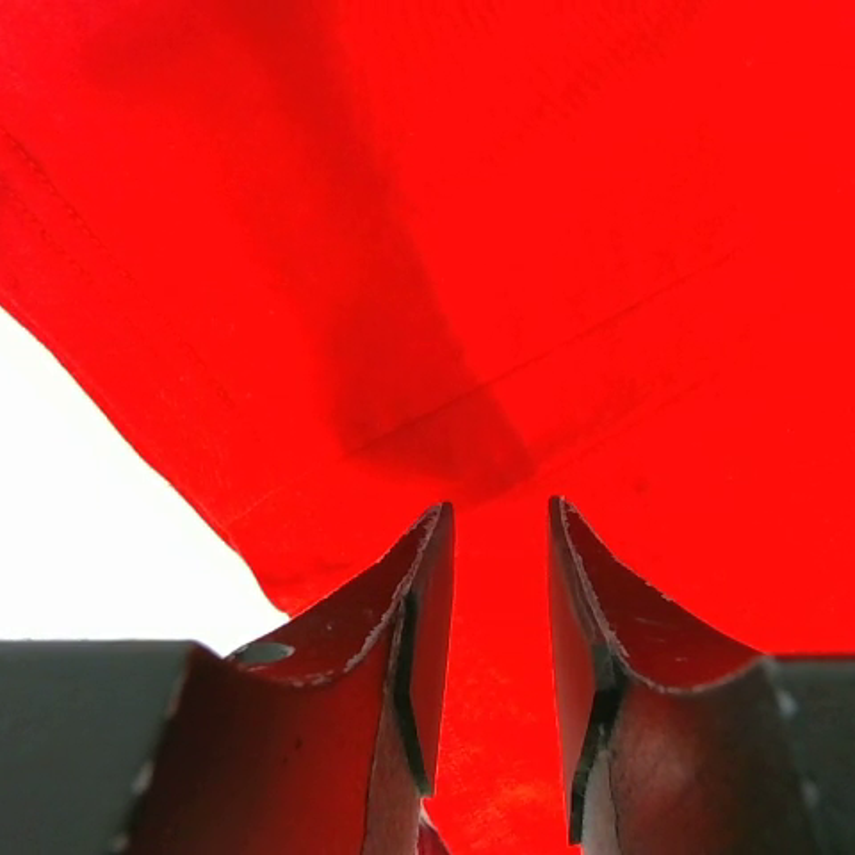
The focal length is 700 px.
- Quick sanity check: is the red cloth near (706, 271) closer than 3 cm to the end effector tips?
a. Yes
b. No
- b
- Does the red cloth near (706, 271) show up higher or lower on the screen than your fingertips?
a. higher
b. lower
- a
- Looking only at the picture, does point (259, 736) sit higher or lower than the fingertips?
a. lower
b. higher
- a
